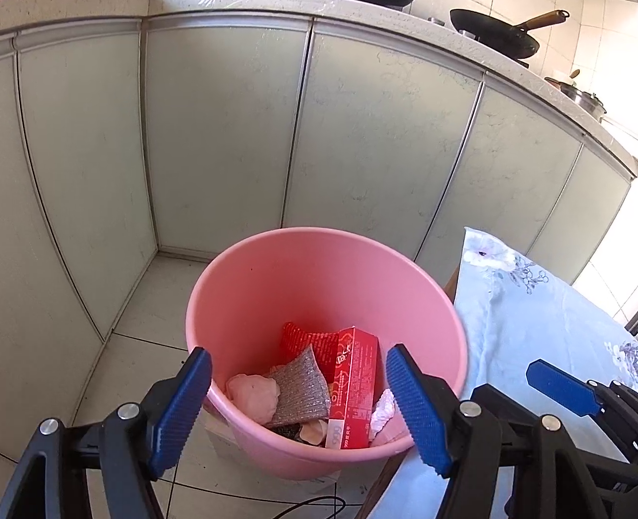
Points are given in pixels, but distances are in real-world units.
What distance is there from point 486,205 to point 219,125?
0.714 meters

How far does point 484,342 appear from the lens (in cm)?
23.0

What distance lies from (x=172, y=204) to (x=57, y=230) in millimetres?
393

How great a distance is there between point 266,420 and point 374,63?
653mm

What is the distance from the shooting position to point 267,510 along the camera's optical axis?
0.430m

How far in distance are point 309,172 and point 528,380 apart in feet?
2.092

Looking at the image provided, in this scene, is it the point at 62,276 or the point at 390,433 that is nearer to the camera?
the point at 390,433

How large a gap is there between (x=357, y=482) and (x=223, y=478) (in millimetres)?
278

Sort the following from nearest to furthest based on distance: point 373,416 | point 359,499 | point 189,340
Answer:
point 189,340
point 373,416
point 359,499

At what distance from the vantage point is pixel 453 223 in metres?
0.778

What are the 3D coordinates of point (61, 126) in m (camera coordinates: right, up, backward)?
(-0.414, 0.227, -0.322)

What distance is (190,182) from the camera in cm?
70.9

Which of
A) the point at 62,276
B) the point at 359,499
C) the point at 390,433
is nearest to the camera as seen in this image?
the point at 390,433

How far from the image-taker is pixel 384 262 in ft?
1.001

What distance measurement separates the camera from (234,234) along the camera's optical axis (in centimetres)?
81.6

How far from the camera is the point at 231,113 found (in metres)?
0.601

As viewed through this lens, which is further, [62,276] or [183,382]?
[62,276]

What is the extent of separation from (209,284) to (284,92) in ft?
1.696

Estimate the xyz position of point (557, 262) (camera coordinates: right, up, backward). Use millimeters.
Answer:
(879, 0, -852)

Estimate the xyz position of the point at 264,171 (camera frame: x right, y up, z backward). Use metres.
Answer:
(-0.129, 0.213, -0.697)

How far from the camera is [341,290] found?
0.336m

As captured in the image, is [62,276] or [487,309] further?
[62,276]

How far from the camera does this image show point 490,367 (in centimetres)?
21.7
